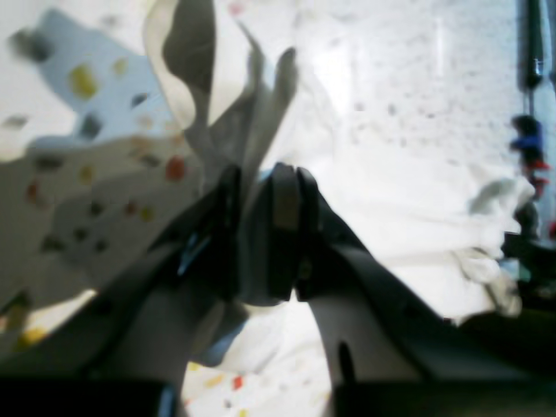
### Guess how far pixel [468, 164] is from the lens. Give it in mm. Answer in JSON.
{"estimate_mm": 429}

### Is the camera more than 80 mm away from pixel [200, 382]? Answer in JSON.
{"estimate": true}

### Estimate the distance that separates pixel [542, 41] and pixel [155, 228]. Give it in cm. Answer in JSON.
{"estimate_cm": 80}

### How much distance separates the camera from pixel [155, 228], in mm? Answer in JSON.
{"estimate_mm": 173}

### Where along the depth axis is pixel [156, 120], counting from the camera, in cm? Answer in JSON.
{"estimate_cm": 17}

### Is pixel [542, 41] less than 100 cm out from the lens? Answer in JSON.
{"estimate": true}

